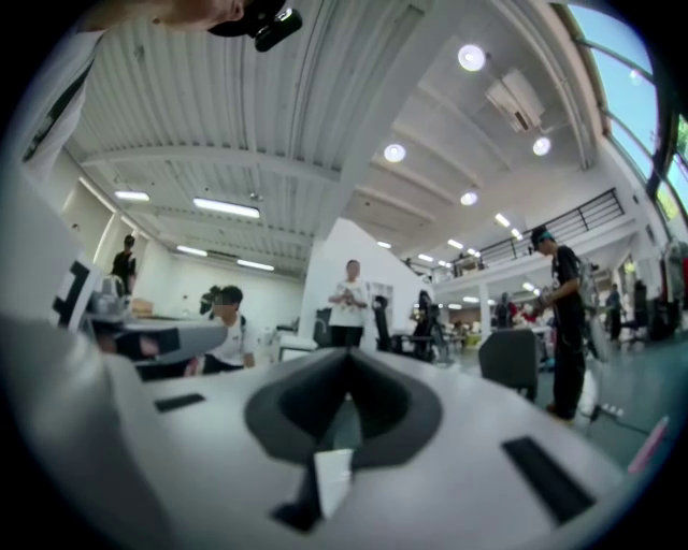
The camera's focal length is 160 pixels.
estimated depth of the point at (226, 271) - 493cm
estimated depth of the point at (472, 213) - 550cm
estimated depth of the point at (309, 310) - 283cm
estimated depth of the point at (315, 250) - 321cm
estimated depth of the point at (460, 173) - 478cm
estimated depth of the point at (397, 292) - 438cm
